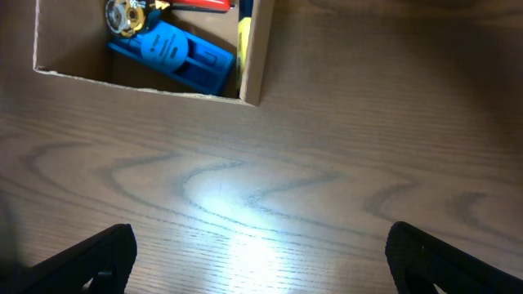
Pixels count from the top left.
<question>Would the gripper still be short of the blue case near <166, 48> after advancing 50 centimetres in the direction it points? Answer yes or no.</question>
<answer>No.</answer>
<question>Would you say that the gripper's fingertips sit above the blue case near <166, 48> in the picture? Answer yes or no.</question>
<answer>No.</answer>
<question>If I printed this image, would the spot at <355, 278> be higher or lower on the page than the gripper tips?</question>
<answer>Lower.</answer>
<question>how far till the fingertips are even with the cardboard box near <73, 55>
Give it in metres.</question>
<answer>0.205 metres.</answer>
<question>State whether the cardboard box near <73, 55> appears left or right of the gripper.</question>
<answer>Left.</answer>
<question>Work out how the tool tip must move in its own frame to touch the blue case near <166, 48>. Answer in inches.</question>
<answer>4.0 inches to the left, 1.9 inches up, 9.1 inches forward.</answer>
